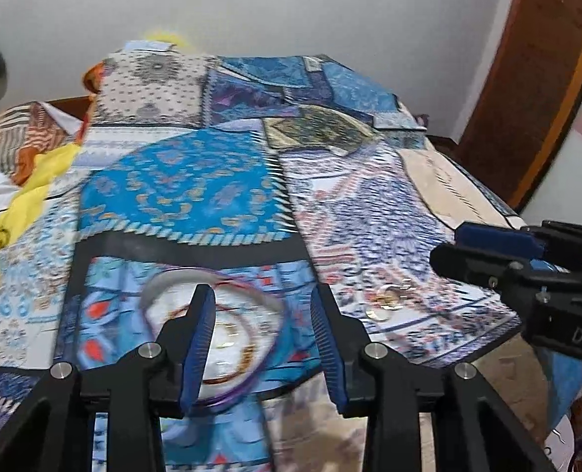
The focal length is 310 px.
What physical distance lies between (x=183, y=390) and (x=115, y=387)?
0.02 metres

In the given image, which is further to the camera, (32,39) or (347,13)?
(347,13)

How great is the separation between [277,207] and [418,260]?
154mm

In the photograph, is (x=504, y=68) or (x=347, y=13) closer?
(x=347, y=13)

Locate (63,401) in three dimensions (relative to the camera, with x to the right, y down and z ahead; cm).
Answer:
(-5.3, 4.2, 5.0)

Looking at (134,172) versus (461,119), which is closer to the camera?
(134,172)

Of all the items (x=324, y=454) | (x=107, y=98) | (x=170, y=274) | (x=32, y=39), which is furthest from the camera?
(x=32, y=39)

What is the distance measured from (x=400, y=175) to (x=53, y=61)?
1.59 m

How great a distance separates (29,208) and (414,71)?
202.1 cm

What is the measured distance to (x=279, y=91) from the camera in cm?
70.2

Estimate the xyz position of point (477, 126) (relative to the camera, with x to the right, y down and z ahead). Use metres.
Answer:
(1.393, -0.773, 1.836)

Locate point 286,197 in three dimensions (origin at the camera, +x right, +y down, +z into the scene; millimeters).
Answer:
(-4, -42, 335)

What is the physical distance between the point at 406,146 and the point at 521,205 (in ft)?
2.94

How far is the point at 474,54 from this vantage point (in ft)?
5.24

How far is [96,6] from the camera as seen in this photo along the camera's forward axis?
0.86 metres

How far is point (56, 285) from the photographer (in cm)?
21.4

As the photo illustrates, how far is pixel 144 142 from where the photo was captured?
482mm

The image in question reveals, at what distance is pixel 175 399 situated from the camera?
63 millimetres

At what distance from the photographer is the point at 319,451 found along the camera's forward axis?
138 millimetres

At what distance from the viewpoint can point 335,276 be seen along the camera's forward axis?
236mm

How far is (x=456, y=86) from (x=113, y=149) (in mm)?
2217

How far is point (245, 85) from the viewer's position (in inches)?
24.83

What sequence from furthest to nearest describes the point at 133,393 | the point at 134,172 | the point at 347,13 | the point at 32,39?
the point at 347,13 → the point at 32,39 → the point at 134,172 → the point at 133,393
